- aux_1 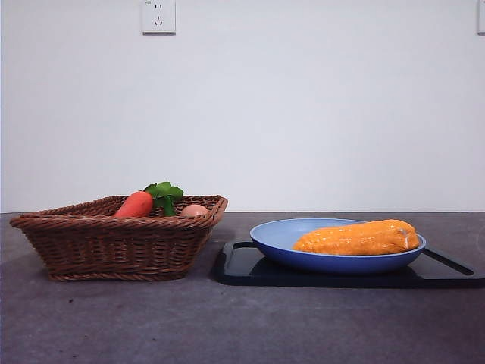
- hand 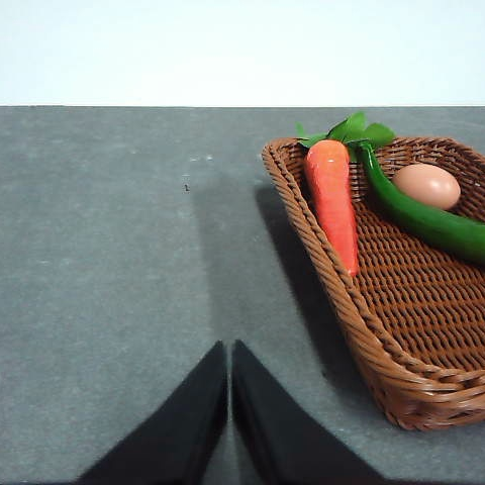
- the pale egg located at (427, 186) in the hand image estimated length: 5.7 centimeters.
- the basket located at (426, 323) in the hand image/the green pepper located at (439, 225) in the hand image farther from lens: The green pepper.
